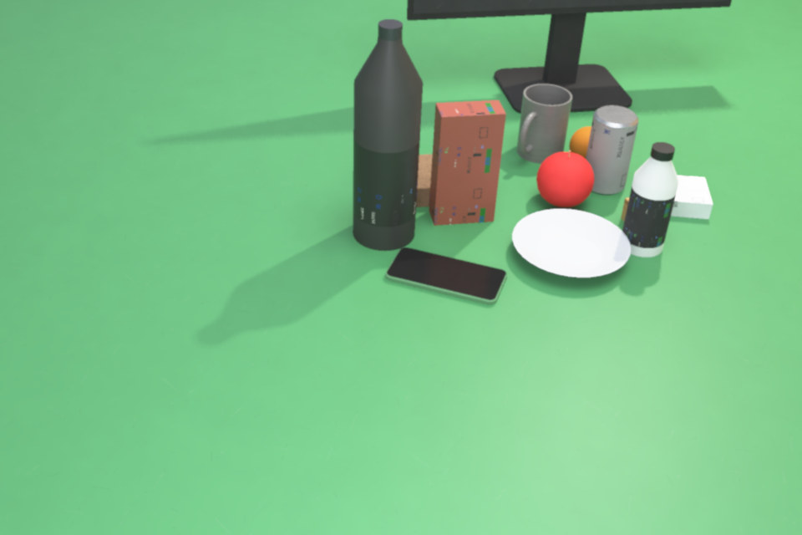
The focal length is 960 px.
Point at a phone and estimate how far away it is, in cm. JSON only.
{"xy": [447, 276], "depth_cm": 127.2}
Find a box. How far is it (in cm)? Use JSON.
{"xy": [466, 161], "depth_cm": 132.4}
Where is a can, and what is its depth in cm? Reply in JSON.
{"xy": [611, 148], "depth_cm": 141.1}
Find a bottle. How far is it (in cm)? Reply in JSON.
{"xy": [652, 202], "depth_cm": 128.5}
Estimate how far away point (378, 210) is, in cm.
128.7
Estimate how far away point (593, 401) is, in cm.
110.5
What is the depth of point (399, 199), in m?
1.281
